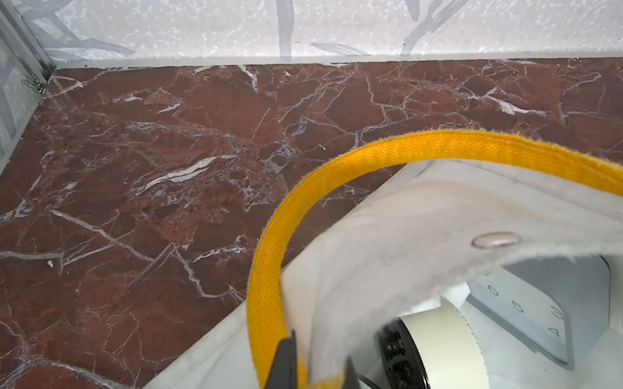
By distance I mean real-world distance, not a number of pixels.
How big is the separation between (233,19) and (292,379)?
520 millimetres

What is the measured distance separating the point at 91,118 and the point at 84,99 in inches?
1.54

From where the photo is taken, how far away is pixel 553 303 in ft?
0.717

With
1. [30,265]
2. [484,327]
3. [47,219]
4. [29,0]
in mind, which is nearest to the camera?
[484,327]

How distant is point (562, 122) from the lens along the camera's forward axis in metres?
0.473

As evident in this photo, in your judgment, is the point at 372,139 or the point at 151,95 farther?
the point at 151,95

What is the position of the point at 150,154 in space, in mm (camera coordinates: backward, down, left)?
(-433, -49, 203)

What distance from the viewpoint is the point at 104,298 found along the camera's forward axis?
34.9 centimetres

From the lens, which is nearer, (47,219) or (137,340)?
(137,340)

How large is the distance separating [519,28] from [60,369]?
2.392 feet

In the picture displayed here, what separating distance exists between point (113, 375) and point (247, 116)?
304mm

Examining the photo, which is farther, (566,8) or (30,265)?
(566,8)

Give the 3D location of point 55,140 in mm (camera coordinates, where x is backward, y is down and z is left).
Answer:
(-441, -67, 331)

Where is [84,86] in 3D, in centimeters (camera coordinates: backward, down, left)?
(-48.8, -14.8, 33.0)

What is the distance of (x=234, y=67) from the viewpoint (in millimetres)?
513

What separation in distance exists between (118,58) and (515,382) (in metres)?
0.639

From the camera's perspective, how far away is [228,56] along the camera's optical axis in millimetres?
548

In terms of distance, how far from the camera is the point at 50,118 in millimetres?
458

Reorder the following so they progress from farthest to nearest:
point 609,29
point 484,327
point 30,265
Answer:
point 609,29, point 30,265, point 484,327

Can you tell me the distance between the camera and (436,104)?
1.589 feet

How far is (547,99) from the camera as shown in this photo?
49.3 centimetres

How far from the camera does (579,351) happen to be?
23.8cm

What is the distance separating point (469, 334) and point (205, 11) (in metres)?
0.498
